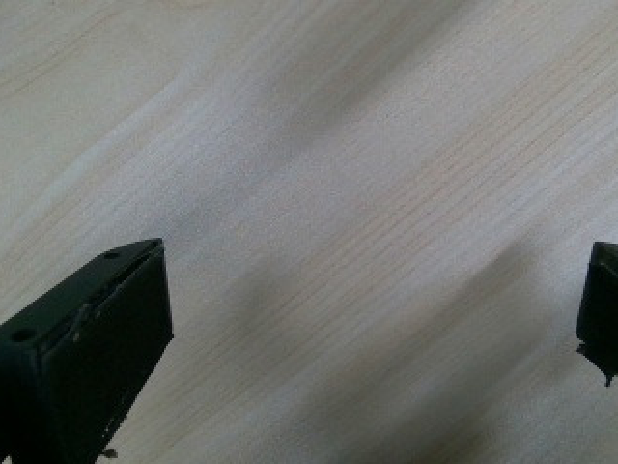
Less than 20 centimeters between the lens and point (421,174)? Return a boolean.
true
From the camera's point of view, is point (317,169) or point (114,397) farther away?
It's point (317,169).
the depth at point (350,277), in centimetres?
11.7 centimeters or so.
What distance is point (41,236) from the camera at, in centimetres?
Roughly 13.1 centimeters from the viewpoint.
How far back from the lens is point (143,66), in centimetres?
It's about 13.0 centimeters away.
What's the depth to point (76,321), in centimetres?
It's 6.4 centimeters away.
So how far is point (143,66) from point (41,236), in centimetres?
Roughly 6.0 centimeters.
